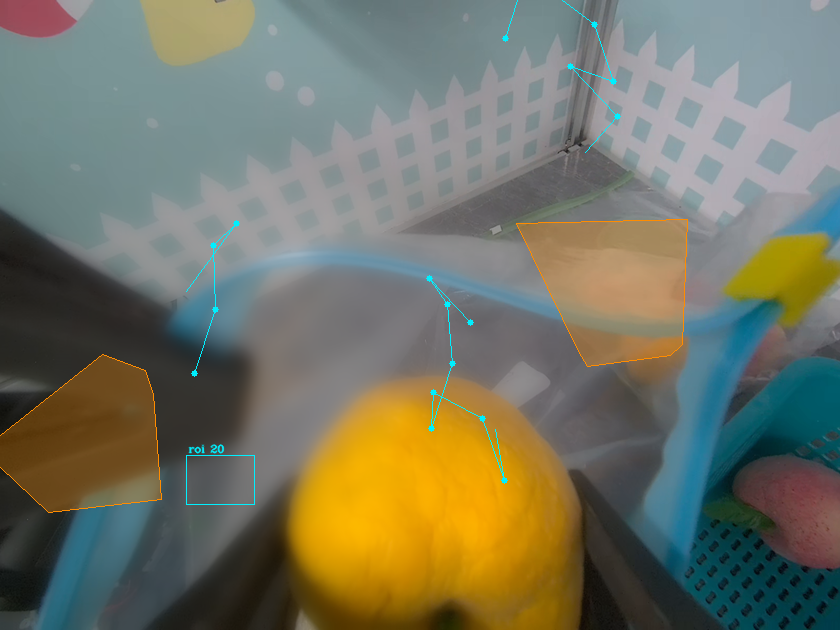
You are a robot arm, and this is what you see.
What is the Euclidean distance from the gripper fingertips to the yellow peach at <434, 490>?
22 millimeters

